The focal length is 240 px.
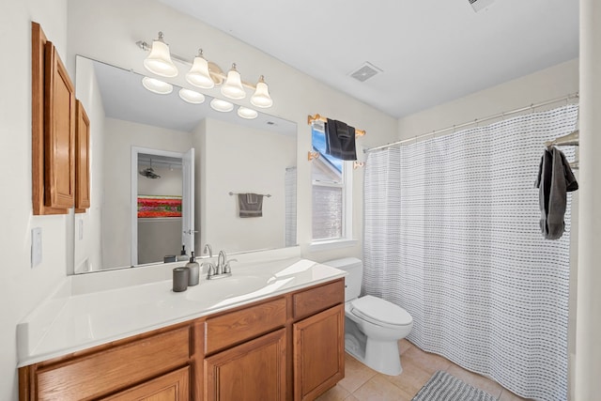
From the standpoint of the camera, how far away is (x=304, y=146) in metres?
2.13

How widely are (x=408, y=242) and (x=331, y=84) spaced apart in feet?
5.52

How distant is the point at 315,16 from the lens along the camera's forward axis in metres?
1.54

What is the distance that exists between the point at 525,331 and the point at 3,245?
261 centimetres

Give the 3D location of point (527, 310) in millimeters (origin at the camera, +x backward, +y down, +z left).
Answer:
(-1623, 733, -1513)

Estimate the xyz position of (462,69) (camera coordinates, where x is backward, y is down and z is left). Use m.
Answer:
(-2.05, -1.11, -1.36)

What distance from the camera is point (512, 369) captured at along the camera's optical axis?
1.68m

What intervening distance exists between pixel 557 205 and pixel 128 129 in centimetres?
227

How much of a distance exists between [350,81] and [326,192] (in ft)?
3.54

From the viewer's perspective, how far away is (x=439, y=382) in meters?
1.78

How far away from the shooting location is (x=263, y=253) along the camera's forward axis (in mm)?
1834

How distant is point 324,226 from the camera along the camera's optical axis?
250 centimetres

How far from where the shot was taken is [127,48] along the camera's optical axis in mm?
1338

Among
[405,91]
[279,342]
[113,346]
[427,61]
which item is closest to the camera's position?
[113,346]

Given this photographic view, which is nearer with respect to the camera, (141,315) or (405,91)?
(141,315)

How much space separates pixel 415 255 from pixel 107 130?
2503 millimetres

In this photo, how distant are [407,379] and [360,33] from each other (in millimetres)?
2519

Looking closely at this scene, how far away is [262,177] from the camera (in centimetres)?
189

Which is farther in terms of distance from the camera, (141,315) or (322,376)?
(322,376)

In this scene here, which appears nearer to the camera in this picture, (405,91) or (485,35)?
(485,35)

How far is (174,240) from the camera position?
58.2 inches

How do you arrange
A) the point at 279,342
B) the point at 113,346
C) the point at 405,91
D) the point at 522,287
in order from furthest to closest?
the point at 405,91
the point at 522,287
the point at 279,342
the point at 113,346

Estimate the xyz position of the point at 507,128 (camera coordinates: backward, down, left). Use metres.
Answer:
(-1.72, -0.51, -1.46)
